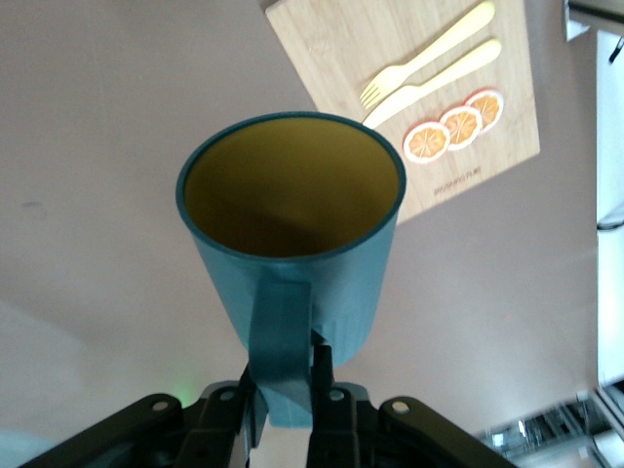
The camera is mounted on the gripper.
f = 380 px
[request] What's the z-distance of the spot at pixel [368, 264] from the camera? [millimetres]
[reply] 128 millimetres, roughly.
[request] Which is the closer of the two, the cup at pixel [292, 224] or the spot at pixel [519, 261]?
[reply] Pretty sure it's the cup at pixel [292, 224].
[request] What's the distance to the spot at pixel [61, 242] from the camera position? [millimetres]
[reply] Around 498 millimetres.
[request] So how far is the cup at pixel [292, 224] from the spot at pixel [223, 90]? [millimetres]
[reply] Around 279 millimetres.
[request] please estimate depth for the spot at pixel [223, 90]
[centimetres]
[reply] 41.0 centimetres, roughly.
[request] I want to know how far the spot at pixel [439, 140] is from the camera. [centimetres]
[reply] It's roughly 47.2 centimetres from the lens.
